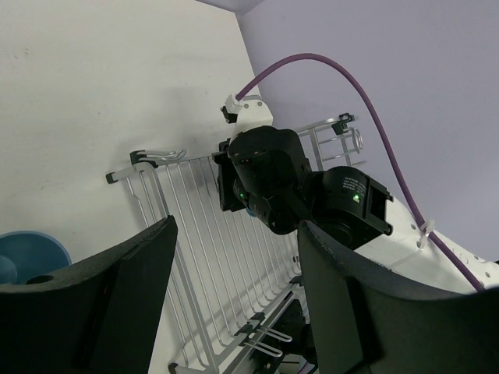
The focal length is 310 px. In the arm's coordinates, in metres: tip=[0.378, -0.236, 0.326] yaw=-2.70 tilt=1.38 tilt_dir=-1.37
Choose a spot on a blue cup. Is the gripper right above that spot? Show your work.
Blue cup: pixel (30, 253)
Going straight down, the gripper lands at: (49, 262)
Gap right in the image ~ -0.011 m
Gap up in the image ~ 0.009 m
Image right, in the arm's axes = (cos(yaw), sin(yaw)) = (cos(-2.70), sin(-2.70)) = (-0.904, -0.427)
Image up, in the arm's axes = (-sin(yaw), cos(yaw)) = (0.427, -0.904)
Move = gap right * image right + gap up * image up = -0.011 * (-0.904, -0.427) + 0.009 * (0.427, -0.904) = (0.014, -0.003) m
Target = tip + move = (0.378, -0.236) + (0.014, -0.003) = (0.392, -0.239) m
Distance to move = sqrt(0.014**2 + (-0.003)**2) = 0.014 m
Lined up (within 0.02 m)? 0.014 < 0.02, so yes
